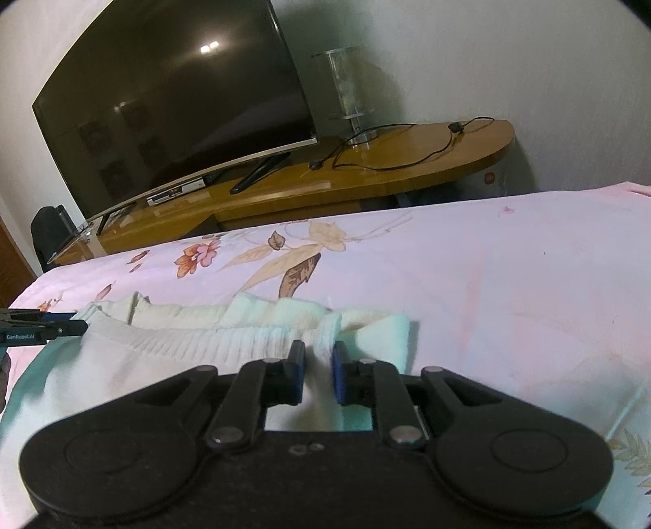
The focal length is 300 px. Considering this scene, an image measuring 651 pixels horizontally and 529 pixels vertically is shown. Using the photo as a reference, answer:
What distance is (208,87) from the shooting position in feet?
2.061

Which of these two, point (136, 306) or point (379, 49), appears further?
point (379, 49)

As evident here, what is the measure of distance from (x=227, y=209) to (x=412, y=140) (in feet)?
1.530

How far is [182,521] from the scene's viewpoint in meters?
0.032

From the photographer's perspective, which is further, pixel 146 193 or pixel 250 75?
pixel 146 193

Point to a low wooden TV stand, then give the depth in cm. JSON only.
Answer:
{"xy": [366, 175], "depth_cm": 57.4}

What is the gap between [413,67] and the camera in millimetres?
681

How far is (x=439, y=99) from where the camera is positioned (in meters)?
0.718

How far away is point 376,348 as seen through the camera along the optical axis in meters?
0.148

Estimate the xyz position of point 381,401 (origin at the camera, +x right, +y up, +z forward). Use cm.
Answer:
(1.6, -3.1, 7.3)

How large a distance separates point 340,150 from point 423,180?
11.44 inches

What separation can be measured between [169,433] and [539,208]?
0.979 feet

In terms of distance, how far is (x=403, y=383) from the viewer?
0.276 feet

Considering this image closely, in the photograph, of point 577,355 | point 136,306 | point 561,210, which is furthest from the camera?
point 136,306

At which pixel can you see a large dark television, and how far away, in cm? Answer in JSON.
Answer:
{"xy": [175, 94], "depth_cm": 65.1}

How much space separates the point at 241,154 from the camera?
743 mm

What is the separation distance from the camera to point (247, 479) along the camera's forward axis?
0.044m

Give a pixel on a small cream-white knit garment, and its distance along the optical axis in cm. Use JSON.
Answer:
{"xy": [143, 366], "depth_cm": 17.7}

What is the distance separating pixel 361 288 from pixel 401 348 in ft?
0.207

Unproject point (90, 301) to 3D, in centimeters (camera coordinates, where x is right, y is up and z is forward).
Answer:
(-30.5, -3.1, 32.6)

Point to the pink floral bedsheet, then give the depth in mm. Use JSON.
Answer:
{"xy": [509, 285], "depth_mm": 167}
